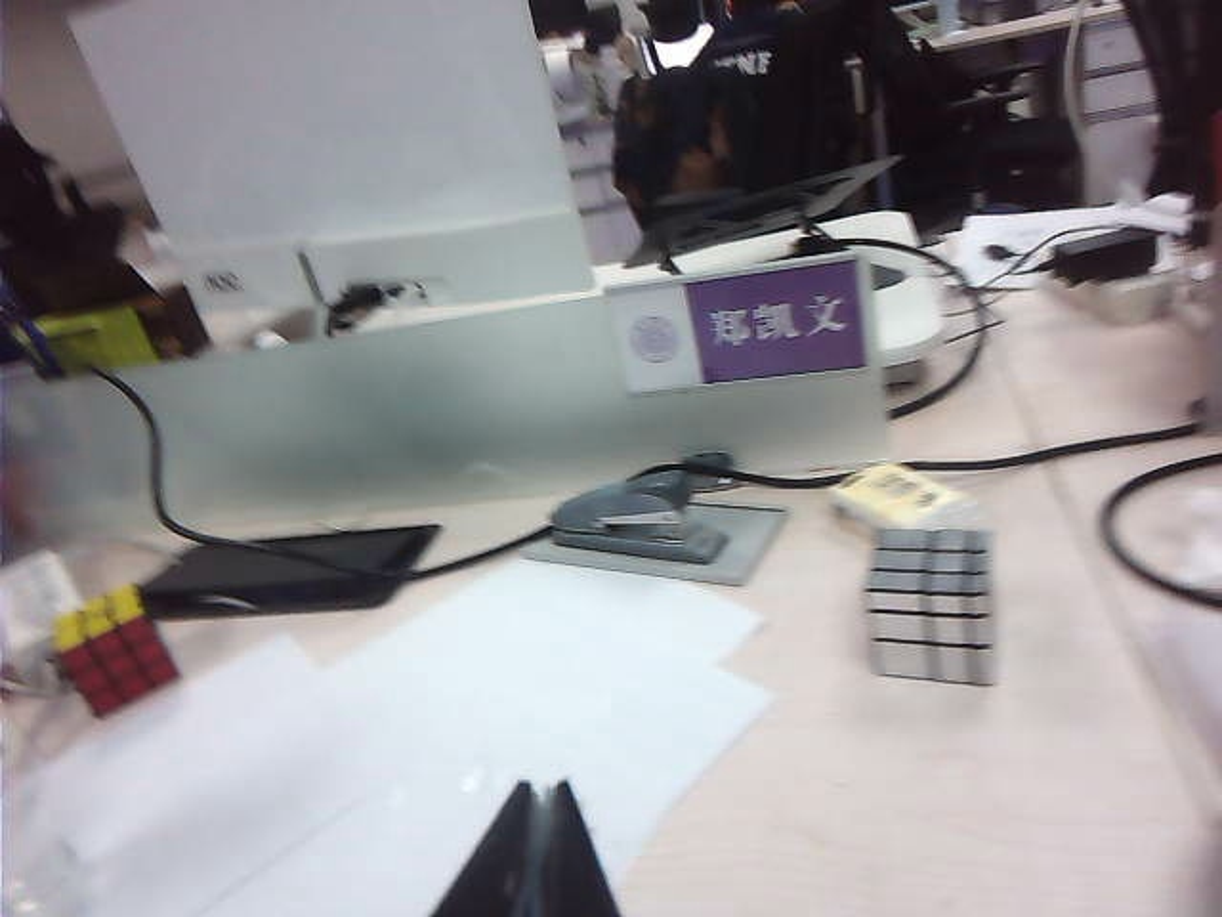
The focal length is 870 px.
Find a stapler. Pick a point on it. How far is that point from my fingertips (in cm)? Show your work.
Where the fingertips would meet: pixel (541, 793), depth ≈ 9.6 cm
Stapler: pixel (634, 516), depth ≈ 61.0 cm
Ahead = object depth − fingertip depth = 61.0 − 9.6 = 51.4 cm
Right of the fingertips ≈ 1.8 cm
Down from the fingertips ≈ 0.6 cm
Total distance = √(ahead² + right² + down²) = √(51.4² + 1.8² + 0.6²) = 51.4 cm
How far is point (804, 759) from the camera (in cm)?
42.9
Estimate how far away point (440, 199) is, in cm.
79.6
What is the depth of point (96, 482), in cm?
85.1
